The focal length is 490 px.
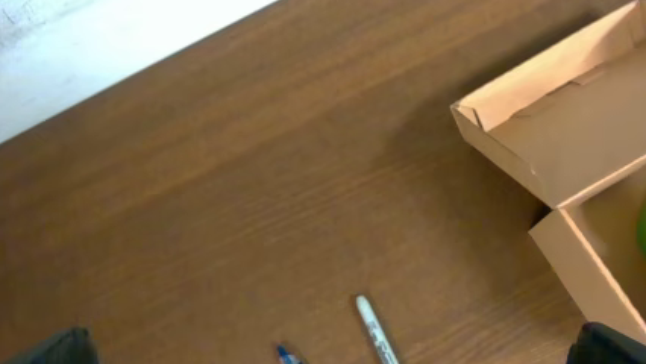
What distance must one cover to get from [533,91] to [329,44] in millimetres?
211

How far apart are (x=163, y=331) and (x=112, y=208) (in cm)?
14.2

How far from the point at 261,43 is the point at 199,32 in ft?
0.233

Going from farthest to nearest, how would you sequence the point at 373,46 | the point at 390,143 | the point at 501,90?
the point at 373,46 → the point at 390,143 → the point at 501,90

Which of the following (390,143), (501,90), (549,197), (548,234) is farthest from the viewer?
(390,143)

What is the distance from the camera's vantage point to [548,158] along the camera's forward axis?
373 millimetres

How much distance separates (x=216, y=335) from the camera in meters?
0.468

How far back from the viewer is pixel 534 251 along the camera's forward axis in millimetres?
429

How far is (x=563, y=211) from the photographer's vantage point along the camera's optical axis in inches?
12.86

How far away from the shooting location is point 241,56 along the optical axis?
1.776ft

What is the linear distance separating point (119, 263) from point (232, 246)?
123mm

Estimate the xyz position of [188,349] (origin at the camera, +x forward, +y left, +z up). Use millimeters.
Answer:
(471, 127, -159)

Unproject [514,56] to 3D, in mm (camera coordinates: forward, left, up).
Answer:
(477, -189, 123)

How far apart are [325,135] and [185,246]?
7.02 inches

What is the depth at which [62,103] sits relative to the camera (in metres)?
0.564

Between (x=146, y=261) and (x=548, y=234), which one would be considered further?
(x=146, y=261)

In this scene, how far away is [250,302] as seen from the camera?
0.469 metres

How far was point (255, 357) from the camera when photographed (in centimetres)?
45.6

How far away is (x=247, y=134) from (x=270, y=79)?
0.064 m

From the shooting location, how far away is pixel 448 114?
476 mm

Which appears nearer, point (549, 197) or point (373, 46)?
point (549, 197)

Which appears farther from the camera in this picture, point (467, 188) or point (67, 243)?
point (67, 243)

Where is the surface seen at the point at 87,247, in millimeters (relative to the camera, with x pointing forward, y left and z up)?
(521, 246, -69)
